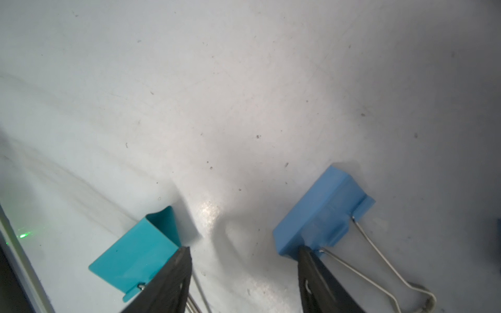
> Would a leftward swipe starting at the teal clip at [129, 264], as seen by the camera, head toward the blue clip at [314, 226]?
No
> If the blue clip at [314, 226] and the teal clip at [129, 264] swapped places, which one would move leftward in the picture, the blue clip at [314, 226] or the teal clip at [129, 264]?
The blue clip
